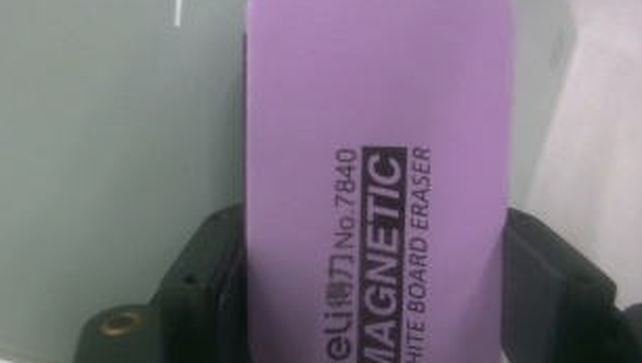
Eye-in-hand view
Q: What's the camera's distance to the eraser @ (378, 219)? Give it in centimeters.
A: Looks like 8.2 centimetres.
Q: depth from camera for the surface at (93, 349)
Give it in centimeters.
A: It's roughly 6.0 centimetres from the lens.
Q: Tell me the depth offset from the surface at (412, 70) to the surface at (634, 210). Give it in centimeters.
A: The surface at (634, 210) is 9.9 centimetres farther back.
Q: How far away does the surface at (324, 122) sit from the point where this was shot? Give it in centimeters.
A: Around 8.2 centimetres.
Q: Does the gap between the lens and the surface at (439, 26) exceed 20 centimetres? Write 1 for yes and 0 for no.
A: 0
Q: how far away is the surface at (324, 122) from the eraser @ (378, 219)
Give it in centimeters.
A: Around 2.0 centimetres, point to point.
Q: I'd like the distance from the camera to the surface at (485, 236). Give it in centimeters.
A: It's 8.5 centimetres away.
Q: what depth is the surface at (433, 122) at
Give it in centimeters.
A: About 8.3 centimetres.
